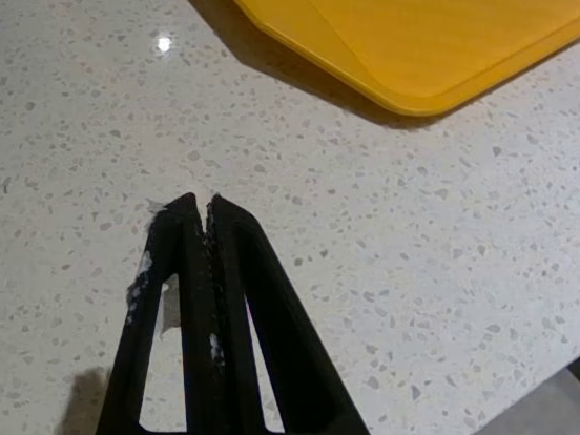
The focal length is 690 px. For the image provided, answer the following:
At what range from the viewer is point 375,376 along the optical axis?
270mm

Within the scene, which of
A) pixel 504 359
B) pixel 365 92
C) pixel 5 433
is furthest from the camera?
pixel 365 92

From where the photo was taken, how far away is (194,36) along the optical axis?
33.5 cm

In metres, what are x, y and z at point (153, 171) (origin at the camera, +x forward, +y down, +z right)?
(0.295, -0.020, -0.059)

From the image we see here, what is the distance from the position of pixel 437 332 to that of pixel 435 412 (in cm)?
3.1

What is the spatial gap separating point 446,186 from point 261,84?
0.093 metres

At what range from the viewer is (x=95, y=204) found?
28.3 cm

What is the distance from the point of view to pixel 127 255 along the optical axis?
0.900 ft

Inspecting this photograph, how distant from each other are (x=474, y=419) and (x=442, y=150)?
117 millimetres

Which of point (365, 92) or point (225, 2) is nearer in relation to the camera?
point (365, 92)

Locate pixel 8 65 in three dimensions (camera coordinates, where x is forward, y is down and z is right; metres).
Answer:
(0.309, -0.072, -0.131)

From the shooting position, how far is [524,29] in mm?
364

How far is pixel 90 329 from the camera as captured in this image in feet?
0.845

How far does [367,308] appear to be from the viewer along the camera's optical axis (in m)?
0.283

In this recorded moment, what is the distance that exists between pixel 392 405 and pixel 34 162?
0.175 m

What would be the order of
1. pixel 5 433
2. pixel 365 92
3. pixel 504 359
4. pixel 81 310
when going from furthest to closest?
pixel 365 92
pixel 504 359
pixel 81 310
pixel 5 433

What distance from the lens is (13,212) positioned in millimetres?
275

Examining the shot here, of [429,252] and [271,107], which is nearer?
[429,252]

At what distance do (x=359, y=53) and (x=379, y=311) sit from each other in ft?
0.418

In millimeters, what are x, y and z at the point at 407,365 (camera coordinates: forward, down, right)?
(274, 56, 43)

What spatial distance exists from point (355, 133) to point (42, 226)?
143 millimetres

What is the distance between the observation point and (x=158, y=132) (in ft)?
1.002

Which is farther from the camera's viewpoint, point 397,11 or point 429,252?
point 397,11
